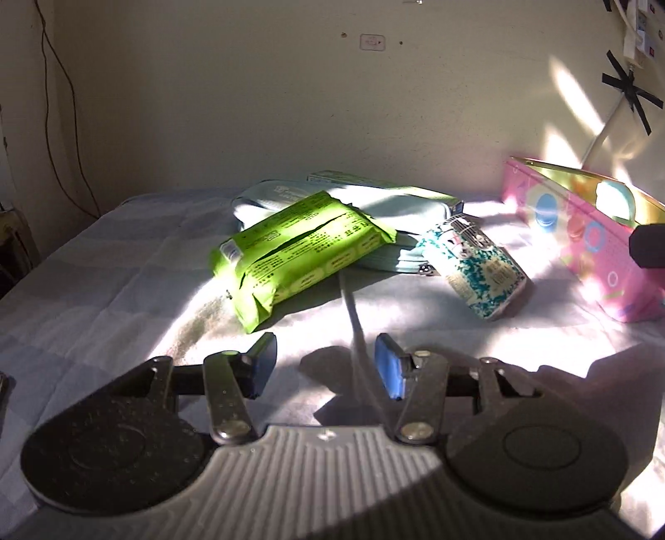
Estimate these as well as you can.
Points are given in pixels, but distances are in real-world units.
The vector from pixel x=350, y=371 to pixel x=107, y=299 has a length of 0.21 m.
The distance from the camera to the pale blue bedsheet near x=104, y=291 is 0.23 m.
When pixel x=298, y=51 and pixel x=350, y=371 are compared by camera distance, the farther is pixel x=298, y=51.
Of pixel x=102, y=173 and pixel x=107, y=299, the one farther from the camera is pixel x=102, y=173.
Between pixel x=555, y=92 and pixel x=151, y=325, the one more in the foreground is pixel x=151, y=325.
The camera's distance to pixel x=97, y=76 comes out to 0.34 m.
